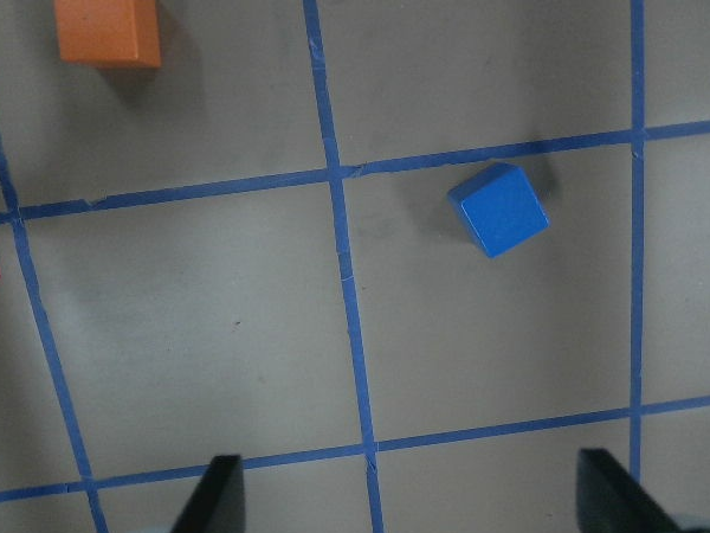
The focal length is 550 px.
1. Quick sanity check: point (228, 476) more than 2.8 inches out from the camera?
yep
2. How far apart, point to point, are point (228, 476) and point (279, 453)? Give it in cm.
36.8 centimeters
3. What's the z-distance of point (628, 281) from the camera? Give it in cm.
45.0 centimeters
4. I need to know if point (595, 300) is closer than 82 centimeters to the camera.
yep
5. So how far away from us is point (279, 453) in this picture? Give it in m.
0.482 meters
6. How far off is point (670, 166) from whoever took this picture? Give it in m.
0.427 meters
